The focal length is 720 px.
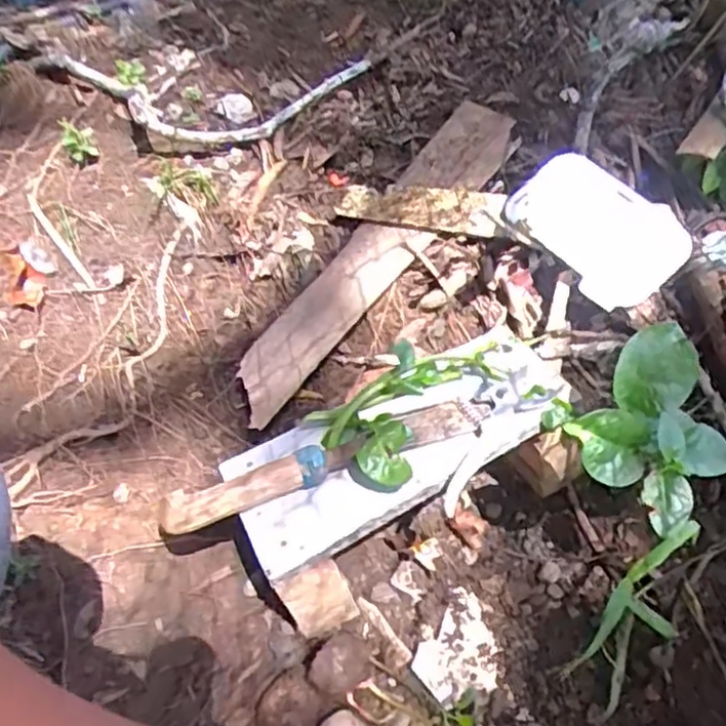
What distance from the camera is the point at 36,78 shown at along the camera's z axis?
1028 millimetres

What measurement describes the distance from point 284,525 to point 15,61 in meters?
0.840

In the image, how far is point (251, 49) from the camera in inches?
44.56

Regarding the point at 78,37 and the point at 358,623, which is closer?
the point at 358,623

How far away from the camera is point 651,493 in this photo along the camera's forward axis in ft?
1.681

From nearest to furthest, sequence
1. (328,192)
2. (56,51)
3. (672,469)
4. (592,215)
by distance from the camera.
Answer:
1. (672,469)
2. (592,215)
3. (328,192)
4. (56,51)

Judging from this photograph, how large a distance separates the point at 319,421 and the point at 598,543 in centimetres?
26.7

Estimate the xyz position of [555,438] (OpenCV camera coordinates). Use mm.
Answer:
(159, 62, 600)

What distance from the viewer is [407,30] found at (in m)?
1.079

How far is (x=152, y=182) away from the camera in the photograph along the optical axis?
0.901 m

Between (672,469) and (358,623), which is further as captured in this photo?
(358,623)

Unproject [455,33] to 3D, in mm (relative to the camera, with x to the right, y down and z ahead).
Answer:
(143, -508, 1116)

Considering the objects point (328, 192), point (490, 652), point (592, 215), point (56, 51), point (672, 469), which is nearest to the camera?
point (672, 469)

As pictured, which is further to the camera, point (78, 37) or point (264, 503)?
point (78, 37)

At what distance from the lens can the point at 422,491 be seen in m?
0.553

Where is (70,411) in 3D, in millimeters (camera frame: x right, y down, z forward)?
(-296, 49, 733)

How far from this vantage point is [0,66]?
3.319 feet

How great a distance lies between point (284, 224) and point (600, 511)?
46.5 centimetres

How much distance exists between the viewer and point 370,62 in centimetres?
101.9

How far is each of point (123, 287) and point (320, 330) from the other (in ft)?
0.741

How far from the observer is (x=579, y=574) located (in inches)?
24.37

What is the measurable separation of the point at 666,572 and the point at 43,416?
596 millimetres

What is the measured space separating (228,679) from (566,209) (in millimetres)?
585
